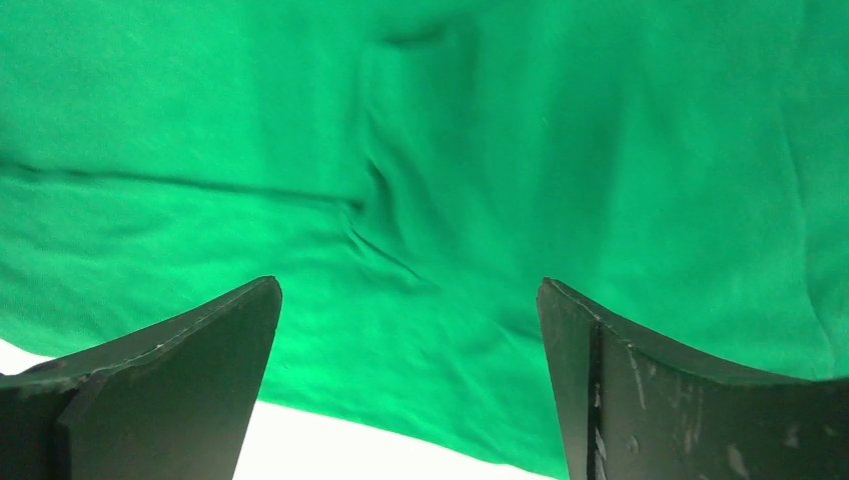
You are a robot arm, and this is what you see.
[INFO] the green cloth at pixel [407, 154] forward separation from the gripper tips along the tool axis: 67 mm
